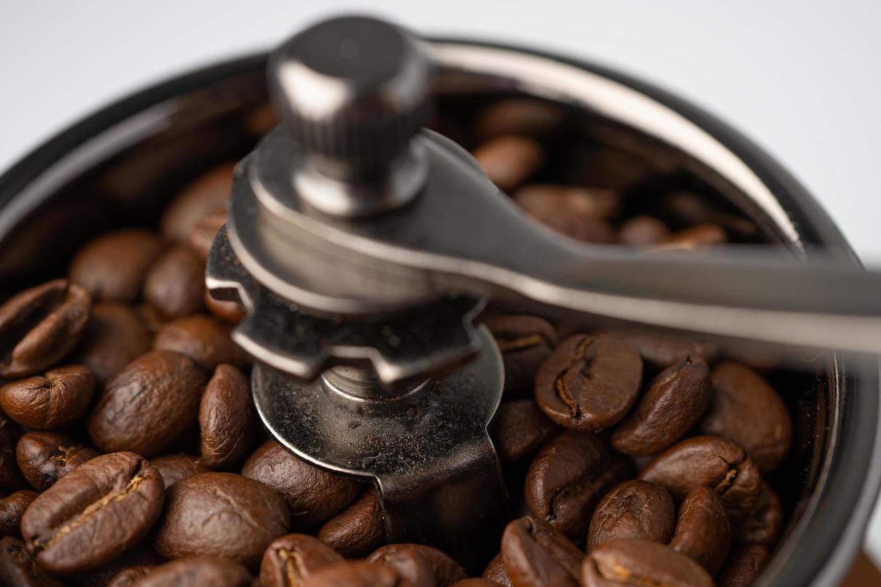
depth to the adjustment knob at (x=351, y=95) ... 103mm
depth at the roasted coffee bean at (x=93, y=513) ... 119mm
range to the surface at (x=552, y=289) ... 104mm
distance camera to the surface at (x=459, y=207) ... 112mm
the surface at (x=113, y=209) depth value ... 151mm
